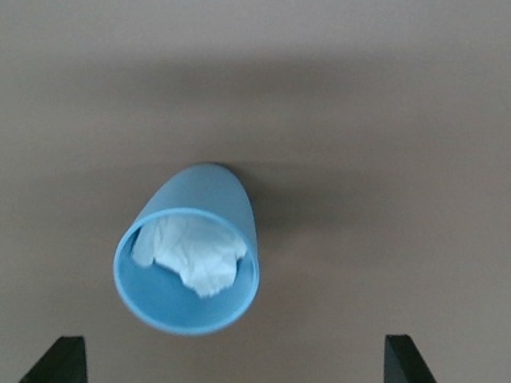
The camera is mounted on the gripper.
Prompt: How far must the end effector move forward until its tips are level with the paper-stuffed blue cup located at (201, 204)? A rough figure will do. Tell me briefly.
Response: Close to 0.11 metres.

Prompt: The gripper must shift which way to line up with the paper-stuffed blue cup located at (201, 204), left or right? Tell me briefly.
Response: Left.

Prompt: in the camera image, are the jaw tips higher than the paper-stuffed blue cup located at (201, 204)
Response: No.

